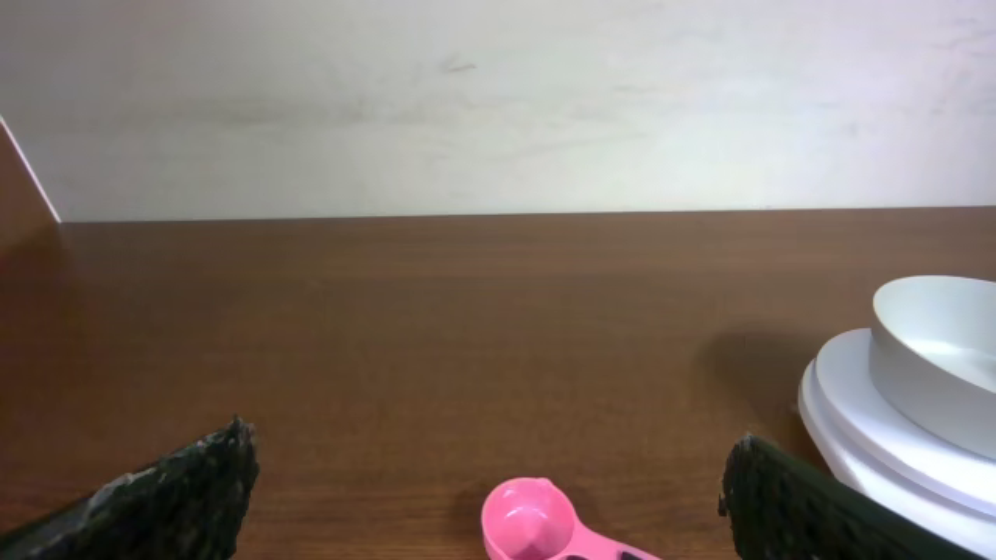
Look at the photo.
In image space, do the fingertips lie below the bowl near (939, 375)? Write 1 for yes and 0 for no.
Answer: 1
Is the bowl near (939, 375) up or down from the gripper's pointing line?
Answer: down
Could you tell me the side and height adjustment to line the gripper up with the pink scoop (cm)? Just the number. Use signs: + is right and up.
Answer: (1.9, -15.8)
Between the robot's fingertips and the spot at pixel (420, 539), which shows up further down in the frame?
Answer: the spot at pixel (420, 539)
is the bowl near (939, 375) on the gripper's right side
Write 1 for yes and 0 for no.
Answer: 1
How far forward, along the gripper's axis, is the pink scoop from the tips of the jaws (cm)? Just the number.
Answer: 10.6
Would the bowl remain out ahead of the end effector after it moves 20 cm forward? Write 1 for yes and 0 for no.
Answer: 0
